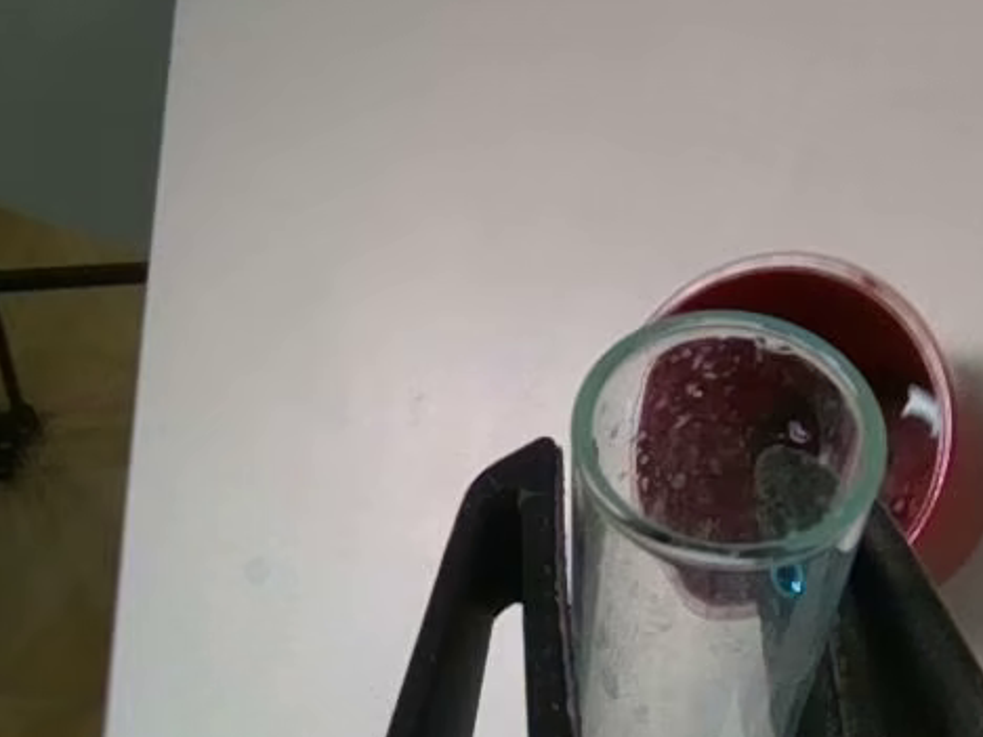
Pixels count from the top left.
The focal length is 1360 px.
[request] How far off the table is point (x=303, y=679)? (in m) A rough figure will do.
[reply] 0.00
